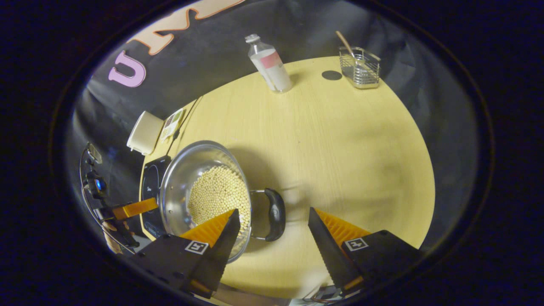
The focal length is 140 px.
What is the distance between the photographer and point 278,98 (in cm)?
32.9

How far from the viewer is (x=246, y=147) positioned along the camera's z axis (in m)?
0.305

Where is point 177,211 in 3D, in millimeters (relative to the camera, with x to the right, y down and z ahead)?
(-261, 170, 275)

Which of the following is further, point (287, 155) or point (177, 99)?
point (177, 99)

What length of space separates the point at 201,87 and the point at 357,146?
60.2cm

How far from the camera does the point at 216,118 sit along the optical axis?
390 mm

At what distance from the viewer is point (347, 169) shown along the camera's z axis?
0.704 ft

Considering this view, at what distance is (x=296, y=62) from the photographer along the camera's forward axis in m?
0.368

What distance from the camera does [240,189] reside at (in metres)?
0.267

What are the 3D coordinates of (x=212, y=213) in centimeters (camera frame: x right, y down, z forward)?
(-14.0, 15.1, 26.9)

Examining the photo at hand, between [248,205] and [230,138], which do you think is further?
[230,138]

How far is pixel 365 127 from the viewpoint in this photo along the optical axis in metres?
0.225

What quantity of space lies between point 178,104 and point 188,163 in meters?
0.471

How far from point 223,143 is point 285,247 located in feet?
1.020

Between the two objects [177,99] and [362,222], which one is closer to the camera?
[362,222]

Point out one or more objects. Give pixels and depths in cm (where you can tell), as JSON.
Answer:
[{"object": "small bottle", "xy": [270, 63], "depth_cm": 23.6}, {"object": "pot", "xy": [182, 178], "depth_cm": 30.1}, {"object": "wire basket", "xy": [360, 68]}]

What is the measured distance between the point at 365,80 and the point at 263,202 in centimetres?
39.3

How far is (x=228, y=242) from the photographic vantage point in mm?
93
